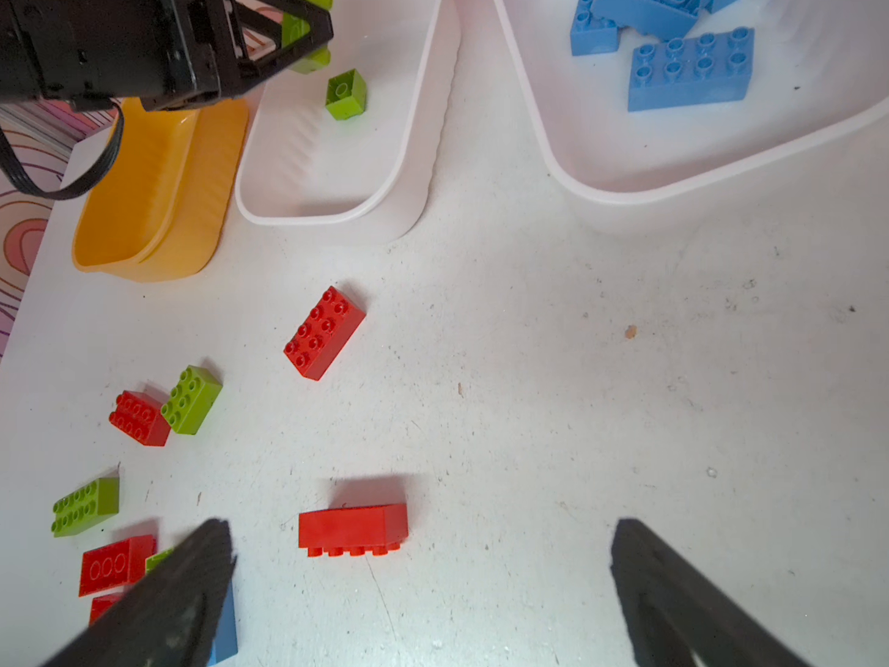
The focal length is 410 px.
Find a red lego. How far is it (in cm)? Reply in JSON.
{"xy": [351, 530], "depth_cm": 24.9}
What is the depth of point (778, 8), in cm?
25.1
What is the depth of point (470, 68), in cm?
35.7
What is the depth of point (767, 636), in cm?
6.2
